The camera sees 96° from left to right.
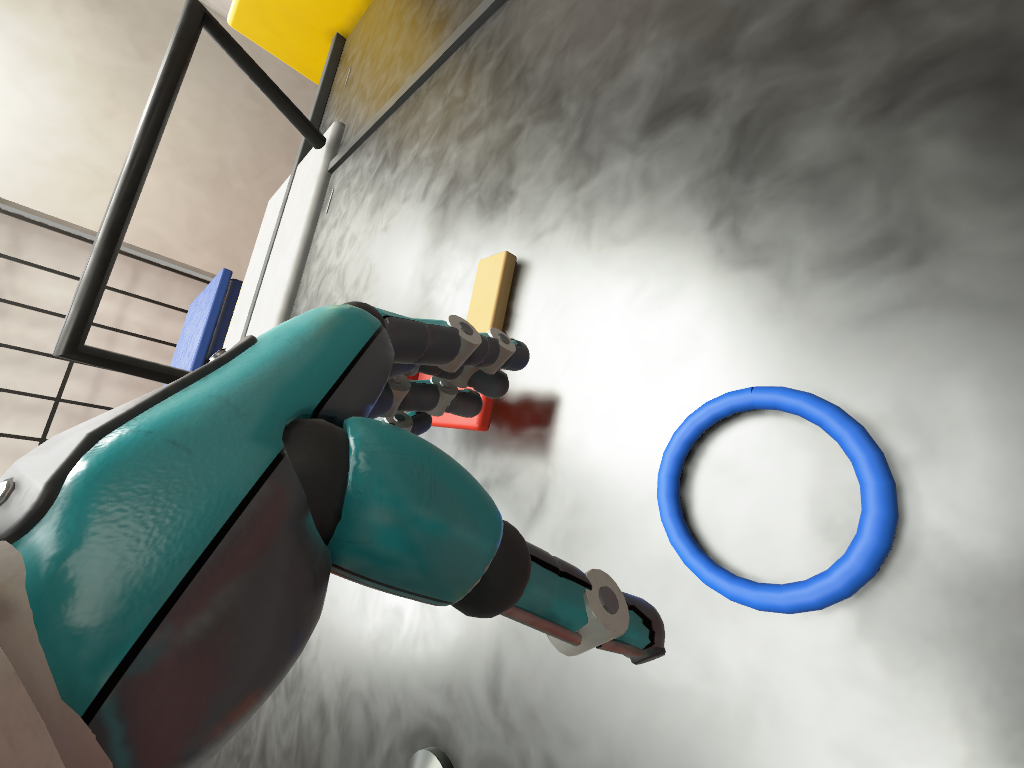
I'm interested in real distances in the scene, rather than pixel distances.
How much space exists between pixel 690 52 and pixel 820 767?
498mm

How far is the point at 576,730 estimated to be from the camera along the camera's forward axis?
0.31 m

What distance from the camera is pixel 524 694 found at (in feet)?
1.15

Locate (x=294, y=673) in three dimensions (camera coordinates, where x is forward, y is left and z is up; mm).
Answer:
(643, 303, -404)

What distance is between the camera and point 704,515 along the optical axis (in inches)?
11.25

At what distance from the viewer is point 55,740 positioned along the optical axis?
0.104 feet

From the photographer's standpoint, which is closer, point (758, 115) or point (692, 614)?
point (692, 614)

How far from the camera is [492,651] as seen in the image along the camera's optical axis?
385 mm

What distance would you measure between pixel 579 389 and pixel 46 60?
6.20m

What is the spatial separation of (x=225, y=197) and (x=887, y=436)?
237.80 inches

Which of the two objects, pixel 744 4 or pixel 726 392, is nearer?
pixel 726 392

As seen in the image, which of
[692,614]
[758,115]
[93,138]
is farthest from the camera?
[93,138]

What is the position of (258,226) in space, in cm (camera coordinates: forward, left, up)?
(511.8, 281.2, 174.7)

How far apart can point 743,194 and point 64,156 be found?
5.92 m

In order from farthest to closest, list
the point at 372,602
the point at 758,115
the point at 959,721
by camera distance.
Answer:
the point at 372,602 → the point at 758,115 → the point at 959,721

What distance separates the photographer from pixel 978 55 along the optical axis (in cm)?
24.3

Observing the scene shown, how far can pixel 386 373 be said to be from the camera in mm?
75

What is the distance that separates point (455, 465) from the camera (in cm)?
6.6

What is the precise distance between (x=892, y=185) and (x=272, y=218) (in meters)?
1.79

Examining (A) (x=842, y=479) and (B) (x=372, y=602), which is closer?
(A) (x=842, y=479)

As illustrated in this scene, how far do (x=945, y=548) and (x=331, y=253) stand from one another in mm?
1113

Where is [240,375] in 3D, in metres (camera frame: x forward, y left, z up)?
(0.058, 0.034, 0.001)

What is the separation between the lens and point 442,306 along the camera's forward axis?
23.77 inches
